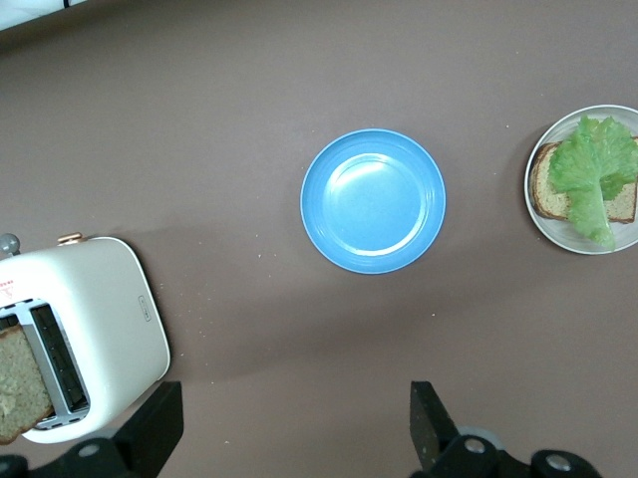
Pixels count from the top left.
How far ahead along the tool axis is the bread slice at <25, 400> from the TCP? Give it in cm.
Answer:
23.9 cm
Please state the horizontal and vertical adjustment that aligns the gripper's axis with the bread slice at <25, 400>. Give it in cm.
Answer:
Left: 31.1 cm; down: 13.0 cm
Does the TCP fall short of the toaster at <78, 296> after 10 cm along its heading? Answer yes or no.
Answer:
Yes
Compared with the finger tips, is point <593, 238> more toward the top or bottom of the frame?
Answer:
Top
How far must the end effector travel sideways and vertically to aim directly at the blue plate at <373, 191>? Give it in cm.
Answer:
Right: 8.2 cm; up: 10.1 cm
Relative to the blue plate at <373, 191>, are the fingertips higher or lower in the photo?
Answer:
Lower
